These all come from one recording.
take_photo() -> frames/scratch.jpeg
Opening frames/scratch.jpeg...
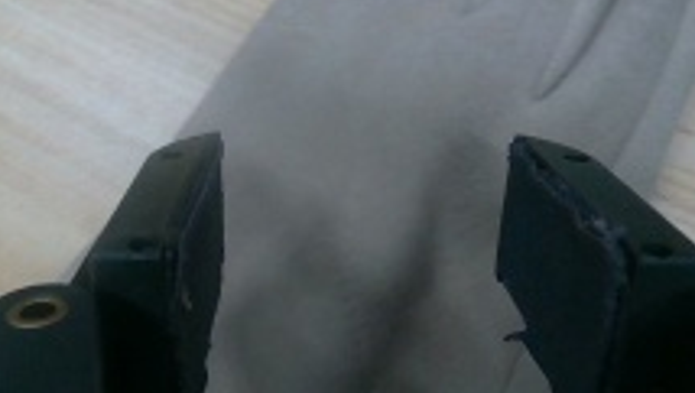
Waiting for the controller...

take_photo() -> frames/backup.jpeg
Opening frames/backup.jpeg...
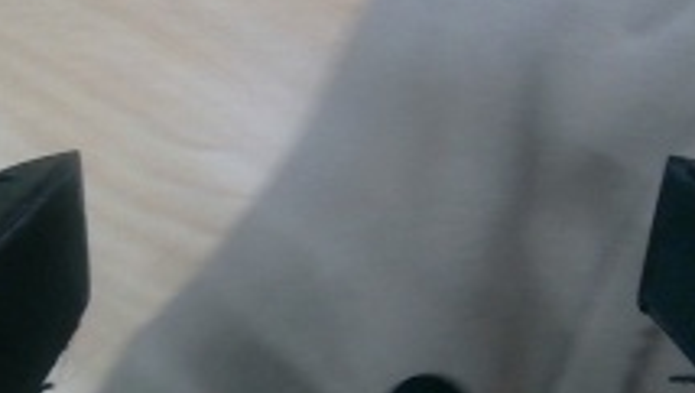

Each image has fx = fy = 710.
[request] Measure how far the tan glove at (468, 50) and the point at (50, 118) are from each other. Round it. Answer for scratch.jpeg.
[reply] 9 centimeters
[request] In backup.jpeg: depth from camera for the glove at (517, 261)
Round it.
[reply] 15 centimeters
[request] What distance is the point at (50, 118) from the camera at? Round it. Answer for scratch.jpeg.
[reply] 14 centimeters
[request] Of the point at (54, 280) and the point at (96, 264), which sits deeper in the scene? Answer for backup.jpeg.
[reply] the point at (96, 264)
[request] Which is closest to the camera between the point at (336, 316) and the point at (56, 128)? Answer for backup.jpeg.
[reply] the point at (336, 316)
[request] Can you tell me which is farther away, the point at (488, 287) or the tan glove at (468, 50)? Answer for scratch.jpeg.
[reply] the tan glove at (468, 50)
